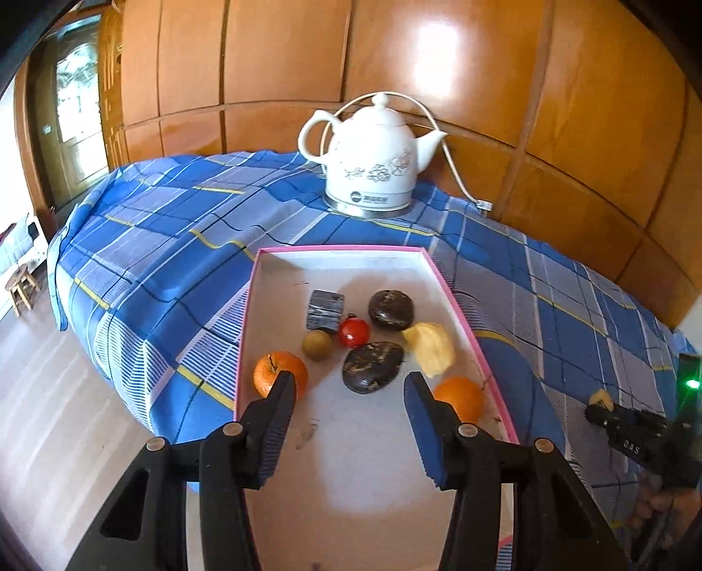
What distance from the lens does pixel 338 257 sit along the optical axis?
0.957 ft

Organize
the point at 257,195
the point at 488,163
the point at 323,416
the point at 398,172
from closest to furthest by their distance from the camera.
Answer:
the point at 323,416, the point at 398,172, the point at 257,195, the point at 488,163

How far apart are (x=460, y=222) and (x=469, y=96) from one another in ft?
0.877

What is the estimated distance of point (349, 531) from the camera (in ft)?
0.419

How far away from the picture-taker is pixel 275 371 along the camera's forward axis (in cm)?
17.0

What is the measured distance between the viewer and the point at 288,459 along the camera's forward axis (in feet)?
0.524

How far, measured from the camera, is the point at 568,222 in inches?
16.55

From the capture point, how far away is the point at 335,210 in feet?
1.357

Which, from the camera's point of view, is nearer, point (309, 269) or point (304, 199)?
point (309, 269)

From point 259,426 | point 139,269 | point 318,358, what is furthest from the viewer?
point 139,269

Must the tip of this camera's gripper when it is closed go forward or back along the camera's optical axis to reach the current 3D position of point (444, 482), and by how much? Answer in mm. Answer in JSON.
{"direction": "back", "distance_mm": 70}

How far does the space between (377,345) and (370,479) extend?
96mm

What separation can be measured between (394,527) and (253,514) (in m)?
0.092

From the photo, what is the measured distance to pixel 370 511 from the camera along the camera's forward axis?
139 millimetres

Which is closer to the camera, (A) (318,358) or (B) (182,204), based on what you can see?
(A) (318,358)

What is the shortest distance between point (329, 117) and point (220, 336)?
1.164 feet

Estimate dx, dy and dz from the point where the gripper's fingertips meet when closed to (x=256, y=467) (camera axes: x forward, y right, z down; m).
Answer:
(-0.067, -0.026, 0.010)

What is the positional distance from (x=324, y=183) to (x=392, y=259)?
269mm

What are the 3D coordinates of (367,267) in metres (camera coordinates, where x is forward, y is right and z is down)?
(0.304, 0.021, -0.044)

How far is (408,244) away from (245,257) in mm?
212

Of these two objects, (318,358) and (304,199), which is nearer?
(318,358)

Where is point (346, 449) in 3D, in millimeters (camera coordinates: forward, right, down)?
(170, -1, 99)

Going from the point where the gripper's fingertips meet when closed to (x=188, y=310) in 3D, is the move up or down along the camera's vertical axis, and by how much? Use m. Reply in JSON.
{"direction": "up", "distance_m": 0.031}

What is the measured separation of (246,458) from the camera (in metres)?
0.066

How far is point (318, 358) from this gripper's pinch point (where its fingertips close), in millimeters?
86

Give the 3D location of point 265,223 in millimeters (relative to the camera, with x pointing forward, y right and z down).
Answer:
(352, -116, -116)

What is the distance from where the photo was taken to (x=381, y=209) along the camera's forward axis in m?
0.402
